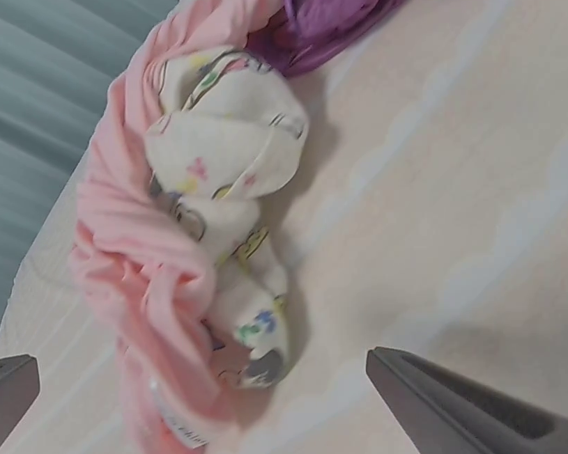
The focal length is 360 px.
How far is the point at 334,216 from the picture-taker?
0.188 metres

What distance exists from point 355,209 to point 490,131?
0.070m

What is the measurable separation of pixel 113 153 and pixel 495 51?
21.4cm

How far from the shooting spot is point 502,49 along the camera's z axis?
144 millimetres

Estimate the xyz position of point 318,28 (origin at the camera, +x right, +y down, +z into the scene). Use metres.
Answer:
(0.025, -0.119, 0.204)

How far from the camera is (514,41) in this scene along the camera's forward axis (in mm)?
140

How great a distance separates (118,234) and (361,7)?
7.51 inches

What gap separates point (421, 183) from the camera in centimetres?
15.7

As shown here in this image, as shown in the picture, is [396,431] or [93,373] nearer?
[396,431]

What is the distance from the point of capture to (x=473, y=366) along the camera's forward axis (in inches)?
4.53

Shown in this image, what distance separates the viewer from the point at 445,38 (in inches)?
6.75

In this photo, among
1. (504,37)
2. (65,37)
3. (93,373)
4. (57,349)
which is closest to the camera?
(504,37)

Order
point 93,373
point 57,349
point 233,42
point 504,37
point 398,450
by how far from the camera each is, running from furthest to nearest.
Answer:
1. point 57,349
2. point 93,373
3. point 233,42
4. point 504,37
5. point 398,450

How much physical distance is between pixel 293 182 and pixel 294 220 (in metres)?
0.026

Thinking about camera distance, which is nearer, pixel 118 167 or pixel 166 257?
pixel 166 257

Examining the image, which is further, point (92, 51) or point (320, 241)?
point (92, 51)

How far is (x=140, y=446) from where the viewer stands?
161mm

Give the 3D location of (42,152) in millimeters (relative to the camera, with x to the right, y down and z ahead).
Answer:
(-1070, -317, 1352)

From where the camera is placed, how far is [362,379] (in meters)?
0.142

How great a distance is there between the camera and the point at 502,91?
0.140m

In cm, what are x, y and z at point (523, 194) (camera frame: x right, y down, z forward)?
(8.6, -0.9, 12.3)

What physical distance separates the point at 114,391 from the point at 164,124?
235mm

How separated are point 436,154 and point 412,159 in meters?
0.012
